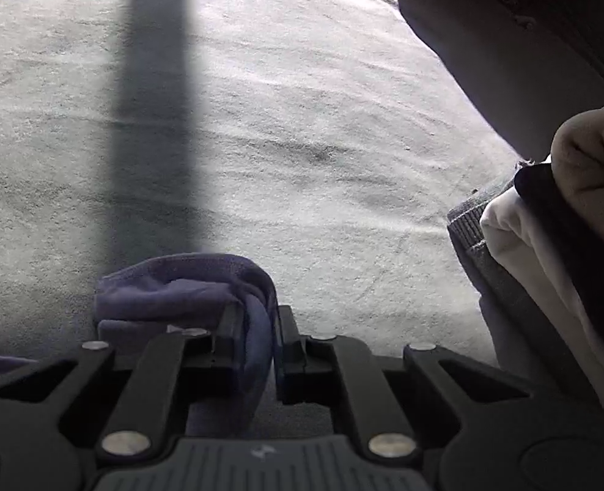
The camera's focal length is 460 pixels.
### Which is at less depth: the spot at (58, 162) or the spot at (489, 223)?
spot at (58, 162)

### Checking: how far is the spot at (59, 302) from the spot at (489, 223)? Measure in inches. Just the number.
9.5

### How far is the spot at (480, 408) from where the picture was taken? Measure in inches. Just the number.
2.6

